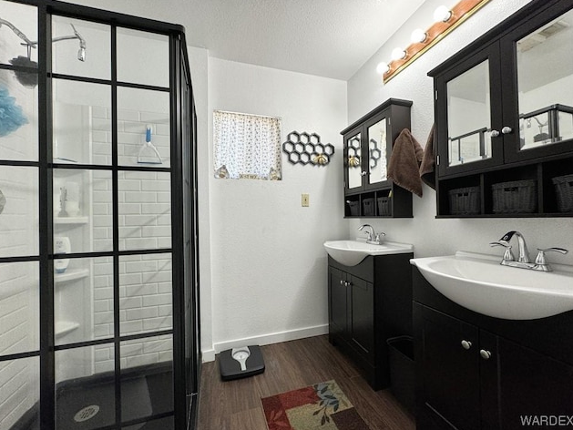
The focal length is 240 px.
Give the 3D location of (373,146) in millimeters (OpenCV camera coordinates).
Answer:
(701, -558, 1943)

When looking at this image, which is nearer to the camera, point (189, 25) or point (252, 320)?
point (189, 25)

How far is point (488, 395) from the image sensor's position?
880 millimetres

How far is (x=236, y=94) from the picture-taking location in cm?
218

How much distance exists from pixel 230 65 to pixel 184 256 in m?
1.90

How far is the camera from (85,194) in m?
0.92

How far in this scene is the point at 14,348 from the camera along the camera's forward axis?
35.1 inches

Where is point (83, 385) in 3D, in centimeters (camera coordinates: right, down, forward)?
(-84, 71, 98)

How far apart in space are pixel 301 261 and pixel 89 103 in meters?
1.91

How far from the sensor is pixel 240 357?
76.2 inches

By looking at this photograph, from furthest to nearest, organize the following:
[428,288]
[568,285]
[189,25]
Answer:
[189,25]
[428,288]
[568,285]

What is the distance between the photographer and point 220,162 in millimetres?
2141

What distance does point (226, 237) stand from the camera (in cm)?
214

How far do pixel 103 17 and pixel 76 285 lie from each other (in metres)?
1.00

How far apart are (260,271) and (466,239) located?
5.19 feet

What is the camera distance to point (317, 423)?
1.33m

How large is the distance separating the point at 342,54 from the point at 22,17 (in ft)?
6.62

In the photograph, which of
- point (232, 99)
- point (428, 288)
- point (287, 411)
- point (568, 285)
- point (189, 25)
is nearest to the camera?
point (568, 285)

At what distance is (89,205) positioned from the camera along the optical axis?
3.04 ft

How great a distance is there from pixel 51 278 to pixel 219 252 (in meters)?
1.31

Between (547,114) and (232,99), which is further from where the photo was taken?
(232,99)

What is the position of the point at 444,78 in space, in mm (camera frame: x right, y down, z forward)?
(862, -746, 1314)
